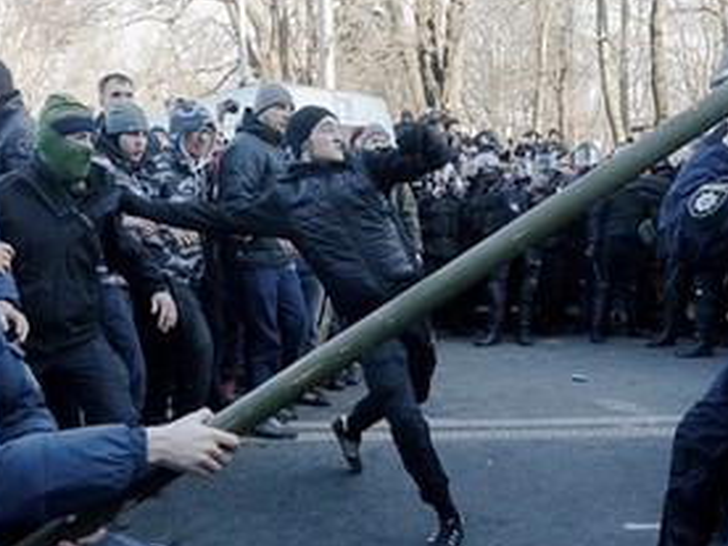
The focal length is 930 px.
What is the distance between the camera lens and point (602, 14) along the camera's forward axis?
73.2 feet

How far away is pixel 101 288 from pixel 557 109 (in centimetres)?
3510

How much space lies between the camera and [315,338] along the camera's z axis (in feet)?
24.8

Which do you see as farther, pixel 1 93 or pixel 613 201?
pixel 613 201

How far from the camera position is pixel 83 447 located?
1836 mm

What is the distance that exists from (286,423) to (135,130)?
2044mm

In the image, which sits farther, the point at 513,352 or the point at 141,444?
the point at 513,352

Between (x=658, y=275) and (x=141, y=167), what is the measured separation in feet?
19.2

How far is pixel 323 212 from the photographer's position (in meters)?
4.16

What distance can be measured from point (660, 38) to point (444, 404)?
11782mm

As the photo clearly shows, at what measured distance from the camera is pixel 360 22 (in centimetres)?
2181

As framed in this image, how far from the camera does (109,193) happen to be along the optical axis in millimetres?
4236

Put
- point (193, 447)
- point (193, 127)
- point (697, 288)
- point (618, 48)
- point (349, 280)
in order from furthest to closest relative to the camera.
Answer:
1. point (618, 48)
2. point (697, 288)
3. point (193, 127)
4. point (349, 280)
5. point (193, 447)

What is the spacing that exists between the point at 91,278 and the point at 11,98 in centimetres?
162

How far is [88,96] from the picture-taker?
37.0 metres

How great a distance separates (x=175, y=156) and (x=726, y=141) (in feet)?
12.4

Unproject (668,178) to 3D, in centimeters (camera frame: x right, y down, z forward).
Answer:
(288, -90, 873)

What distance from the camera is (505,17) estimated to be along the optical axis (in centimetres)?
3662

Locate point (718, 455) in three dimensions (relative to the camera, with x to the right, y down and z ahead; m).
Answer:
(1.22, 0.62, 3.18)

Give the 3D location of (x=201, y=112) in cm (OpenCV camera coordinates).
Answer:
(-110, -109, 635)

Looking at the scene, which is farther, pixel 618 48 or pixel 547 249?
pixel 618 48

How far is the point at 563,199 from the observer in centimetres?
190

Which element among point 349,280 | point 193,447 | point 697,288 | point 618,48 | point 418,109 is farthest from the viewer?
point 618,48
